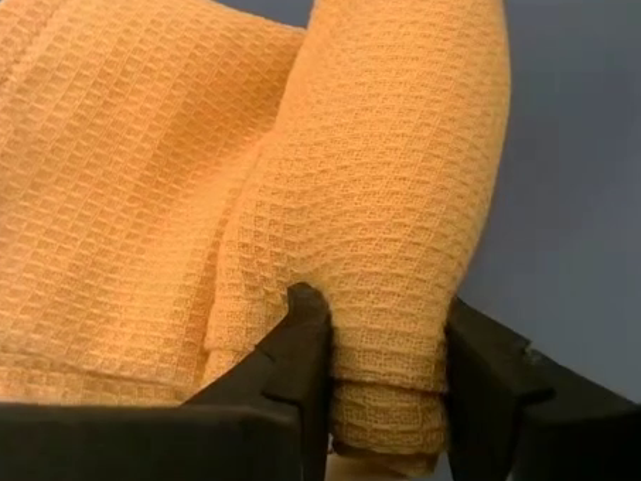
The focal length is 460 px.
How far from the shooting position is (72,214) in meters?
0.13

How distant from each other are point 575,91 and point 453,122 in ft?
0.41

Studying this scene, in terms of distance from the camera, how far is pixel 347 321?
91 mm

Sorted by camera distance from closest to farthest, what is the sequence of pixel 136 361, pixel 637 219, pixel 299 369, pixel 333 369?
pixel 299 369
pixel 333 369
pixel 136 361
pixel 637 219

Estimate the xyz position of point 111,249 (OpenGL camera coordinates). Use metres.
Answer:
(-0.058, -0.003, -0.128)

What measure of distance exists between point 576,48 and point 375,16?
140mm

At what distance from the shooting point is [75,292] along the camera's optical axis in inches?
4.87

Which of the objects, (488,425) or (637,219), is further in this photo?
(637,219)

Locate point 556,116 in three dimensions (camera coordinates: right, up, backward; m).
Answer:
(0.095, 0.050, -0.181)

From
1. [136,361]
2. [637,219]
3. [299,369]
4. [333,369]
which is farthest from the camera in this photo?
[637,219]

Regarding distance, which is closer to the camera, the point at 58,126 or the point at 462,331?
the point at 462,331

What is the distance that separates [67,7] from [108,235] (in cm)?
6.3

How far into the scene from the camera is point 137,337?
121 millimetres

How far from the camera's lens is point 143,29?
13.2 cm

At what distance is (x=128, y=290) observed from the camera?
126 mm

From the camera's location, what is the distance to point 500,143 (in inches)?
4.13

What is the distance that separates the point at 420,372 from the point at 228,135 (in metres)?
0.09

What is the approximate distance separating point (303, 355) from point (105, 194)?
86 millimetres

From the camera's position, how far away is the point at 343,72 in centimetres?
10.5

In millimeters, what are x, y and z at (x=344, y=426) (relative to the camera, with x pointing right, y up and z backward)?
(5, -36, -89)

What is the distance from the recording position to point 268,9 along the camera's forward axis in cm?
18.0

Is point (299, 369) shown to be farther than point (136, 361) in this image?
No

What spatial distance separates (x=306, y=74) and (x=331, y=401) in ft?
0.26
